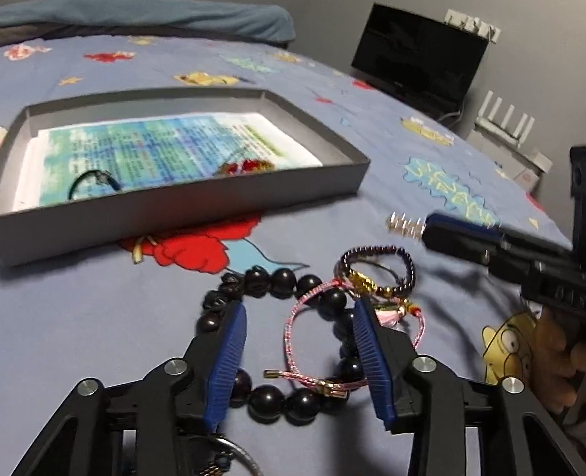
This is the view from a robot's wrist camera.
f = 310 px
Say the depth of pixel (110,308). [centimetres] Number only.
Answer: 13.0
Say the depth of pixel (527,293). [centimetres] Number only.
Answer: 11.6
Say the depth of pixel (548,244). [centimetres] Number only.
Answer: 16.8
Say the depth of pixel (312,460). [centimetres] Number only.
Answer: 10.1
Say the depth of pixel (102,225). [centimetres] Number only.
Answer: 14.5
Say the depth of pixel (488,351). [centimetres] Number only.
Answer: 17.4
